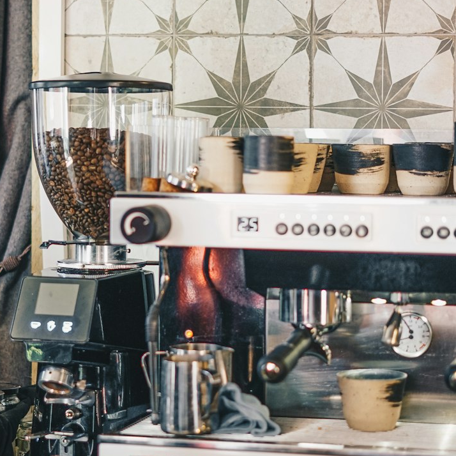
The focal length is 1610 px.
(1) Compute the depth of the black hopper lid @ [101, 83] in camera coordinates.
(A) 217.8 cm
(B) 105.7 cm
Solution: A
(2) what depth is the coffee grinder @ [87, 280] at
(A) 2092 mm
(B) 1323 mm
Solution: A
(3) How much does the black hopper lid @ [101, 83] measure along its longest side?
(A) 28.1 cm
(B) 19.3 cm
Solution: B
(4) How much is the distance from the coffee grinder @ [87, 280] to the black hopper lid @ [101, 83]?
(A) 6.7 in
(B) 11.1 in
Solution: B
